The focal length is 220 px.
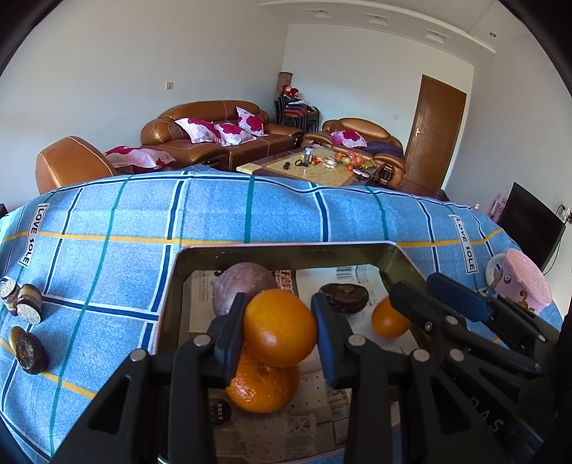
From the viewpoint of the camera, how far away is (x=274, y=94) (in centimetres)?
344.1

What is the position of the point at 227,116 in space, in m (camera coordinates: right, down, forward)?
(-0.658, -1.618, 2.386)

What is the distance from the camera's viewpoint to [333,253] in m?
0.194

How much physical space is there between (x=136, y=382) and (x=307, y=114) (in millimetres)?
3873

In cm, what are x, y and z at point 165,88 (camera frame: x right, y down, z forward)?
(-128.5, -175.9, 174.6)

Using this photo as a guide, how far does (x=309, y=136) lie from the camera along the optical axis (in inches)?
116.38

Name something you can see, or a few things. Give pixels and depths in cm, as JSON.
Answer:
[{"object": "purple fruit", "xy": [241, 285], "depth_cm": 13.5}, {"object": "larger orange", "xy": [262, 387], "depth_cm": 9.6}, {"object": "dark fruit", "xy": [343, 296], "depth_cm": 16.4}, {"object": "metal tray", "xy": [286, 250], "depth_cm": 18.0}]

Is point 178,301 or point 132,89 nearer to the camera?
point 178,301

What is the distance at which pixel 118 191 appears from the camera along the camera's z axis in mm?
201

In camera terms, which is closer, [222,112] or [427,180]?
[222,112]

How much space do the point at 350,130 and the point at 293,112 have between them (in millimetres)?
980

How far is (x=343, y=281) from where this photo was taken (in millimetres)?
205

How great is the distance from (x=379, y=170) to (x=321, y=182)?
1.846 meters

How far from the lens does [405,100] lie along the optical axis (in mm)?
2739

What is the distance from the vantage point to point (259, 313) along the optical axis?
0.095m

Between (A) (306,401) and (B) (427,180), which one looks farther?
(B) (427,180)

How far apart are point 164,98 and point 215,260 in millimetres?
2641

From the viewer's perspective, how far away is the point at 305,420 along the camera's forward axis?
0.106 meters
